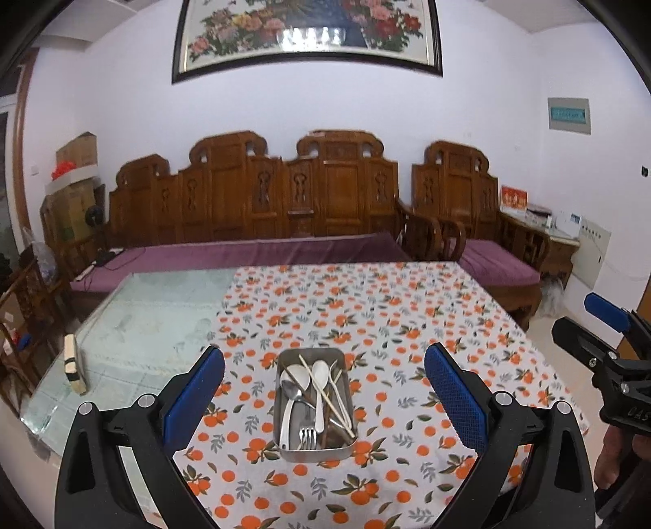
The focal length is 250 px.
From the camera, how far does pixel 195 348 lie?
0.513 meters

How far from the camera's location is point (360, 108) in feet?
4.158

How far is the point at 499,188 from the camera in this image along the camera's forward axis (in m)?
1.425

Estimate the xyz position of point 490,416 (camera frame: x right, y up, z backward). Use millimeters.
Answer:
(55, -46, -60)

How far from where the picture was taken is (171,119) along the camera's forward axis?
1202 mm

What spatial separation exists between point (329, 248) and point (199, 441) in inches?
43.37

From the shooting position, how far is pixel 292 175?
139.4cm

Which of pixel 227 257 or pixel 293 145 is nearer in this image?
pixel 227 257

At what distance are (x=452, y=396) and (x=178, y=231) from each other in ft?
5.668

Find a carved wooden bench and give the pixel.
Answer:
[261, 244]

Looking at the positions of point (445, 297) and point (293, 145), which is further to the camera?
point (293, 145)

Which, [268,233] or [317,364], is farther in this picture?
[268,233]

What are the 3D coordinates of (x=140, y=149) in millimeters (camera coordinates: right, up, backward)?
(-1333, 919, -1259)

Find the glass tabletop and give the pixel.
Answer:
(155,325)

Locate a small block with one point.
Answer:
(73, 364)

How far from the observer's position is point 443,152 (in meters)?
1.356

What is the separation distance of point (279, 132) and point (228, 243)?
74.4 cm

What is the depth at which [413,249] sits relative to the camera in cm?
118.0

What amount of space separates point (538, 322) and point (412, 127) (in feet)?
5.149

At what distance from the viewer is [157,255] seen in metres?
1.270

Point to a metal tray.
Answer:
(315, 453)

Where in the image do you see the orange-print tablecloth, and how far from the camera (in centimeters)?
(407,325), 59.1 centimeters
